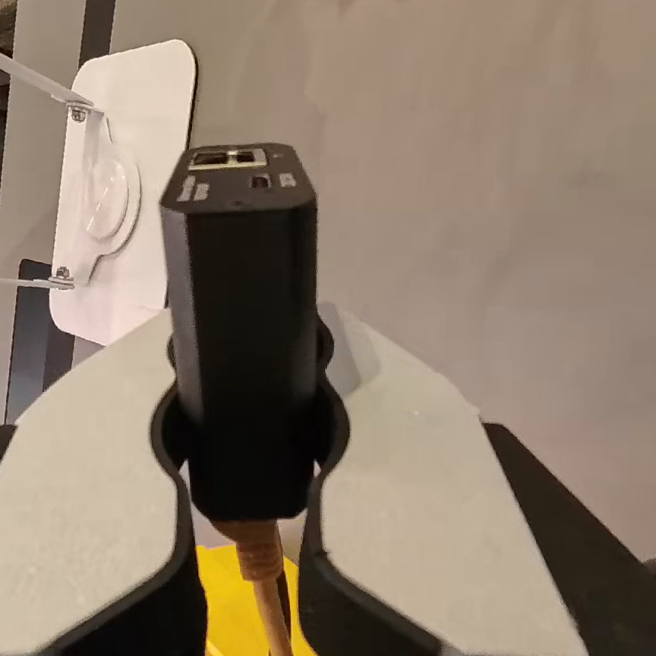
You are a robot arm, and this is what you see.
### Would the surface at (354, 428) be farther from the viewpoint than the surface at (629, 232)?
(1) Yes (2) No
(2)

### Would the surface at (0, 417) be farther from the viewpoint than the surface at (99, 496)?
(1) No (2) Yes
(2)

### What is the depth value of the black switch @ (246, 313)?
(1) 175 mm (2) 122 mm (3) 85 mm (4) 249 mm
(3)

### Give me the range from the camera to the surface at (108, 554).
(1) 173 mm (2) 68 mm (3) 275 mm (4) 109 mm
(2)

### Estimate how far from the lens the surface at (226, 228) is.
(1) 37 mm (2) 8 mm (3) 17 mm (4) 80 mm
(4)

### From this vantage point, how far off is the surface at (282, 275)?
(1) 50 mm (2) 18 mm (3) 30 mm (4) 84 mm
(4)

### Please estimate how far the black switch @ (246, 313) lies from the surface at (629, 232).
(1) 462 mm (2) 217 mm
(2)

